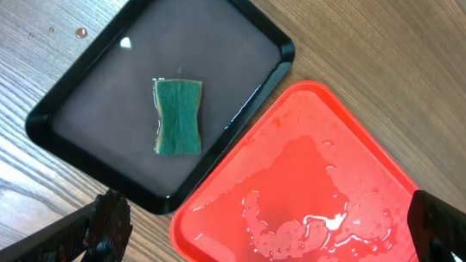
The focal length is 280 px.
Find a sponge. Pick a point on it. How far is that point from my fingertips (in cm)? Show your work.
Where the fingertips would meet: pixel (266, 206), depth ≈ 9.5 cm
Sponge: pixel (177, 115), depth ≈ 33.8 cm
Forward = object depth - fingertip depth = 33.8 - 9.5 = 24.3 cm
Right of the fingertips ≈ -10.9 cm
Down from the fingertips ≈ -2.4 cm
Straight-line distance = sqrt(forward^2 + right^2 + down^2) = sqrt(24.3^2 + (-10.9)^2 + (-2.4)^2) = 26.7 cm
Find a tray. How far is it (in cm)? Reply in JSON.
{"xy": [321, 184], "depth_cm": 42.9}
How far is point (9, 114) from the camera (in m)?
0.310
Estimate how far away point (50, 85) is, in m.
0.318
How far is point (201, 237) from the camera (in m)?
0.386
